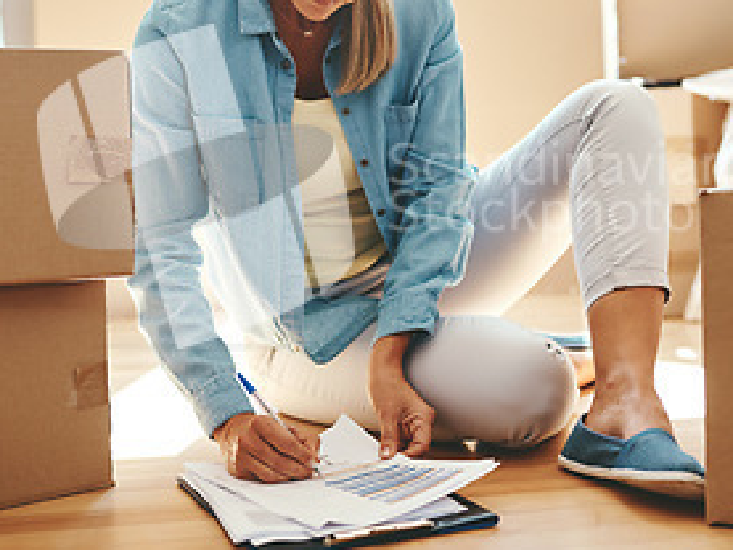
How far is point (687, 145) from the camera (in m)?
2.24
